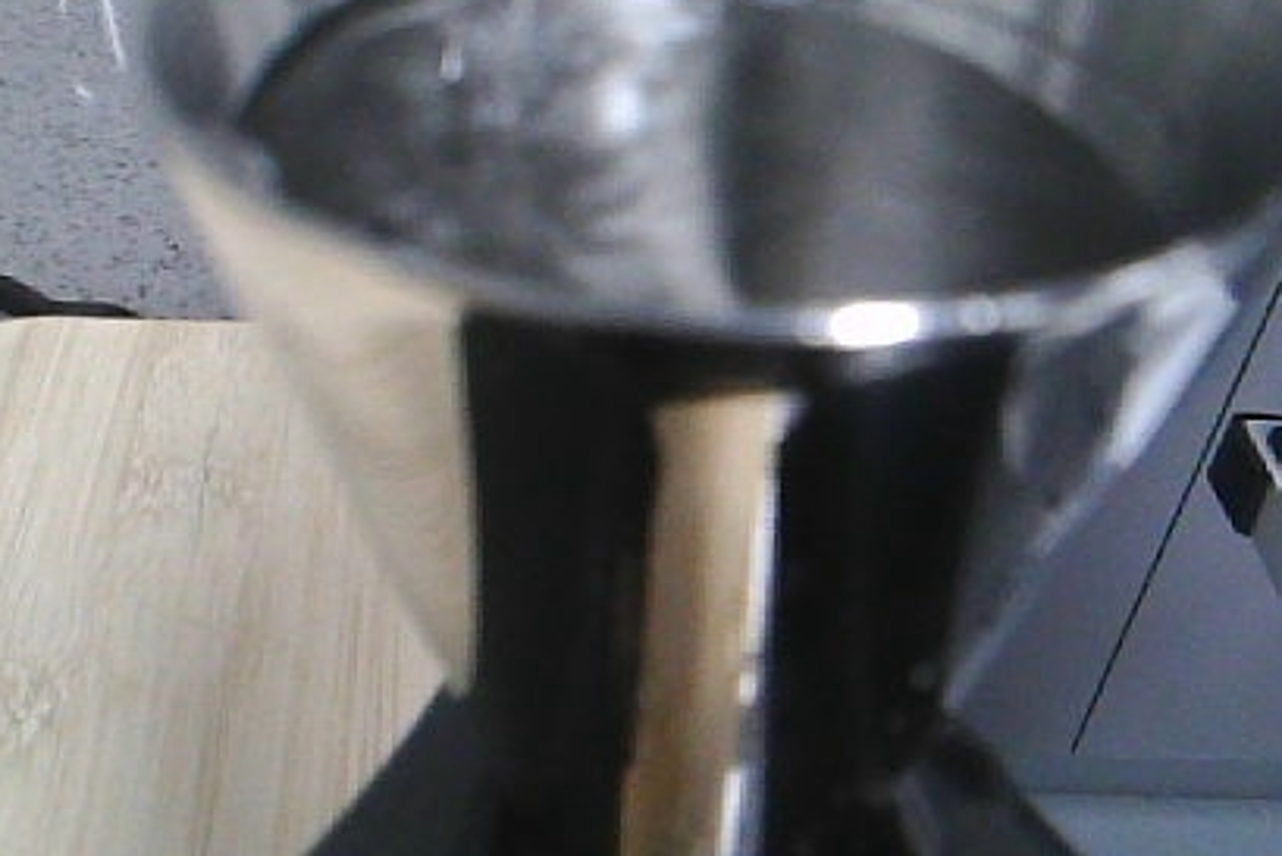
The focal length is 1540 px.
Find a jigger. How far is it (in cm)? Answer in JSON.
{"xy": [722, 365], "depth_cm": 5.2}
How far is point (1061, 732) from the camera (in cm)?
122.4
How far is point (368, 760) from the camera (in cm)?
20.5
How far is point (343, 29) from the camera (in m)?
0.102
